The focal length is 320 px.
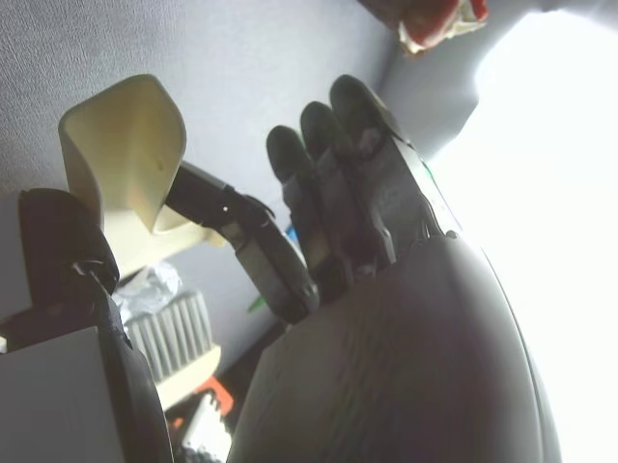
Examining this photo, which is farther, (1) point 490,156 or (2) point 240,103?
(1) point 490,156

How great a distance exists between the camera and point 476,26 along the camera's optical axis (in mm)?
193

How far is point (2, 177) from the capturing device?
12.7 cm

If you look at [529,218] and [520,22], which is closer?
[520,22]

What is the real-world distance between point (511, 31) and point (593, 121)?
9.4 cm

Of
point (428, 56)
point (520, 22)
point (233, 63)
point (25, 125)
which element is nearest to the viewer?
point (25, 125)

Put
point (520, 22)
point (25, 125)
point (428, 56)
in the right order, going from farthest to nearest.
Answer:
1. point (428, 56)
2. point (520, 22)
3. point (25, 125)

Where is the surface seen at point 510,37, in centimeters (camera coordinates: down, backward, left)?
(-16.2, -24.1, -13.9)

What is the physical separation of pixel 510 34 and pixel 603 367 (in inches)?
16.40

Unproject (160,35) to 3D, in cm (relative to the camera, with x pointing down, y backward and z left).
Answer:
(-9.3, -13.8, 7.5)

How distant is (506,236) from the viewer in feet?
1.220

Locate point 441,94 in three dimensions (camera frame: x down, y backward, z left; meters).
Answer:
(-0.149, -0.310, -0.109)

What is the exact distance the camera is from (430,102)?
0.324 metres

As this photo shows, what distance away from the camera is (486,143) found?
31.4 cm

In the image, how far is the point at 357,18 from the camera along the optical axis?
236 mm

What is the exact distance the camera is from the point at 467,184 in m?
0.360

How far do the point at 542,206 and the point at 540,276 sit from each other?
0.100 m

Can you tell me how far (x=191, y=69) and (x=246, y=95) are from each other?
4.6 cm

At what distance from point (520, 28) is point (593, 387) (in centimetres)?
46.8

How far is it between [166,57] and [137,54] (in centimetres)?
1.4

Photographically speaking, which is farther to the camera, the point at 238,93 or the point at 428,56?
the point at 428,56

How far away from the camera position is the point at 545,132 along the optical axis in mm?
272

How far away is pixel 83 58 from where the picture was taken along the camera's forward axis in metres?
0.121
